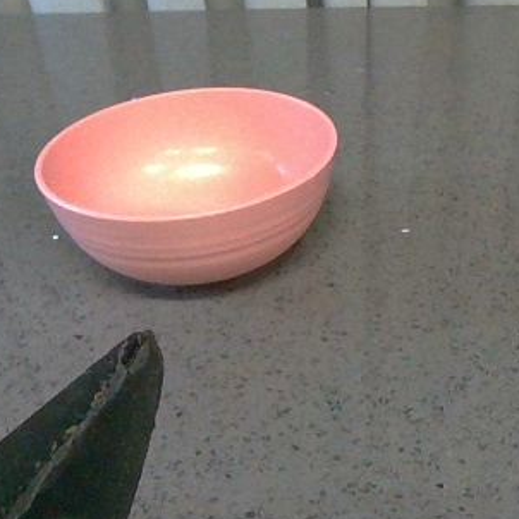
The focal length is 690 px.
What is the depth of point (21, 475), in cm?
6.9
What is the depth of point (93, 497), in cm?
7.9
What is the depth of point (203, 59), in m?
0.588
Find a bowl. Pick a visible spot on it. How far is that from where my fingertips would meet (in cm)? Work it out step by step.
Where the fingertips would meet: at (415, 346), depth: about 10.0 cm
Bowl: at (188, 184), depth: about 37.8 cm
Forward = object depth - fingertip depth = 37.8 - 10.0 = 27.8 cm
Right of the fingertips: about -10.4 cm
Down from the fingertips: about -2.7 cm
Distance = sqrt(forward^2 + right^2 + down^2) = sqrt(27.8^2 + (-10.4)^2 + (-2.7)^2) = 29.8 cm
